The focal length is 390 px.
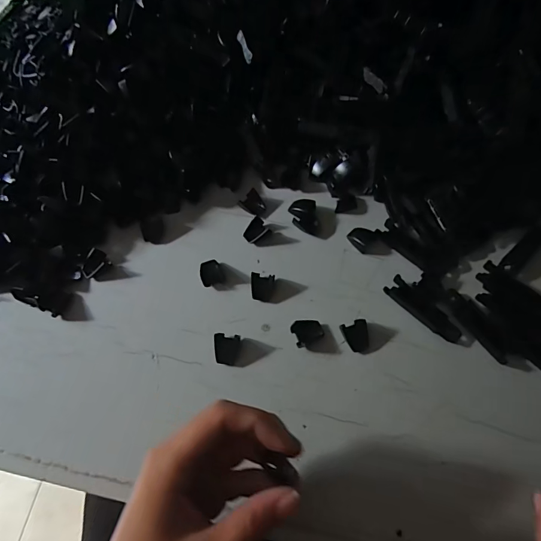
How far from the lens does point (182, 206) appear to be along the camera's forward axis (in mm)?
367

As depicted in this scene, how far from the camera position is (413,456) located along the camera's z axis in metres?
0.268

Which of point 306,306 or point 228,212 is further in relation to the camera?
point 228,212

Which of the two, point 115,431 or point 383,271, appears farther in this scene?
point 383,271

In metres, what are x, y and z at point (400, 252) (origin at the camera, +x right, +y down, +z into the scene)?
(0.111, -0.015, 0.336)

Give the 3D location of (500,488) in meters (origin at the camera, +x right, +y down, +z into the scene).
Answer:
(0.148, 0.140, 0.254)

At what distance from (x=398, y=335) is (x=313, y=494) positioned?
129 mm

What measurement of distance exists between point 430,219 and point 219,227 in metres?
0.186

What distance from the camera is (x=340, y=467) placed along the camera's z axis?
26.6cm

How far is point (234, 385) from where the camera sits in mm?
292

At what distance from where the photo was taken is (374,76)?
0.376 metres

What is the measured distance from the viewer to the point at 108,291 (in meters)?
0.329

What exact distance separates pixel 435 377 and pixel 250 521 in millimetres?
173

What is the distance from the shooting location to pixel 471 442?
27.0cm

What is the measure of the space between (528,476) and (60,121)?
434 millimetres

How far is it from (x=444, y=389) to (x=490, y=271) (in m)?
0.107

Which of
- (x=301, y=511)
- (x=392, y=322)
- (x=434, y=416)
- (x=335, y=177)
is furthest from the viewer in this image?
(x=335, y=177)

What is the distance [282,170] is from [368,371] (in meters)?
0.197

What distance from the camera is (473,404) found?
282 mm

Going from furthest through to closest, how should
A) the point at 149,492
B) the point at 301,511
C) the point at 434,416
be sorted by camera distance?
1. the point at 434,416
2. the point at 301,511
3. the point at 149,492

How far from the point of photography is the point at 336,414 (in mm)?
281

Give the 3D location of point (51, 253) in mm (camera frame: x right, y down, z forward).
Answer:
(-181, -14, 325)
